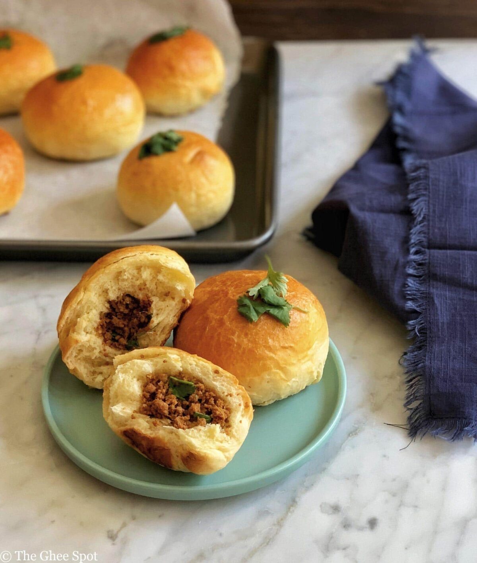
Prompt: Please tell me the depth of the cilantro leaf garnish located at column 268, row 298 as seen from the camera. [millimeters] Format: JSON
Response: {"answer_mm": 567}

Prompt: How much distance separates the camera from the baked bun located at column 259, row 340 (millimeters)? Format: JSON
Response: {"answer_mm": 558}

Prompt: Is point column 57, row 286 nearer the camera than the spiced ground meat filling located at column 182, row 407, or is it the reverse? Format: JSON
Response: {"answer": "spiced ground meat filling located at column 182, row 407"}

Prompt: How far away from the viewer does the round mint green plate located at column 244, row 471 sit (millimeters)? Format: JSON
Response: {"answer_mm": 531}

Prompt: Give me the range from the camera to point column 418, row 188. [millimeters] Format: JSON
Response: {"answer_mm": 698}

Prompt: How far into the scene is point column 365, row 351, counting from the camera (millimeters)? Format: JSON
Response: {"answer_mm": 642}

Prompt: Tell me the distance from the viewpoint to point column 294, row 450. [millimeters] Format: JSON
Response: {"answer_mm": 543}

